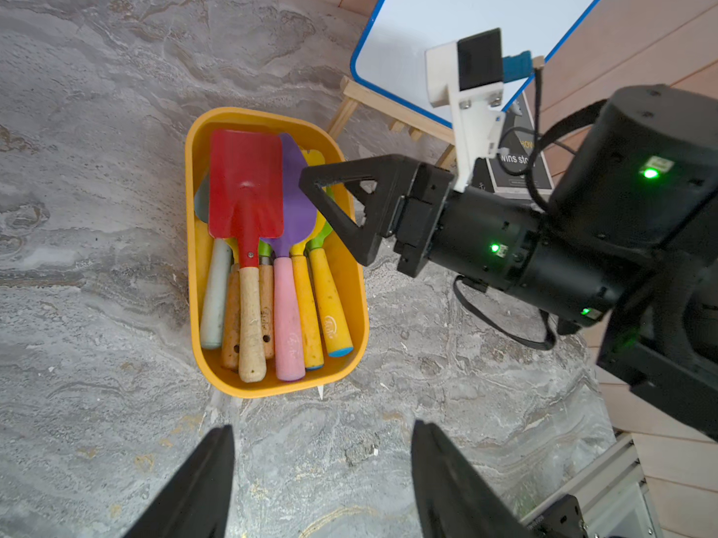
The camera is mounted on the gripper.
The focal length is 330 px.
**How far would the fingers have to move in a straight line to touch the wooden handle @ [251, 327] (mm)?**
196 millimetres

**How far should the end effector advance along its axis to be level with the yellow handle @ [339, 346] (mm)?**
172 millimetres

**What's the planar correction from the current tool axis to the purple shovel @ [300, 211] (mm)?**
21 millimetres left; 23 millimetres down

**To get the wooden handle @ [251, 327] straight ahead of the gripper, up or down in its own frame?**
down

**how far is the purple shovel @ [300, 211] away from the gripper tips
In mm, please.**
233 millimetres

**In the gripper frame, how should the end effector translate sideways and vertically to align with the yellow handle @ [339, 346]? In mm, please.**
16 millimetres right; 124 millimetres down

